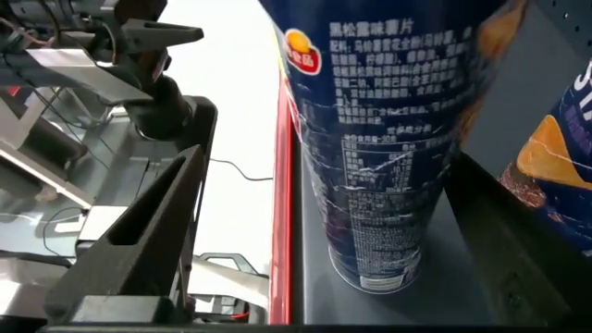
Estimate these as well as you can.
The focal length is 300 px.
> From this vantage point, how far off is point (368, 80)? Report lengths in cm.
about 6.5 centimeters
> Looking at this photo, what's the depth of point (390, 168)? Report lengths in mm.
about 88 millimeters
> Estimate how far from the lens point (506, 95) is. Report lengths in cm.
about 26.0 centimeters
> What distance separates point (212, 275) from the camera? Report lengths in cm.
about 89.1 centimeters
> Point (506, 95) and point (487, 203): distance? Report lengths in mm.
about 223 millimeters
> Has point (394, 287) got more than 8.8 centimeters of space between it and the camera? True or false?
true
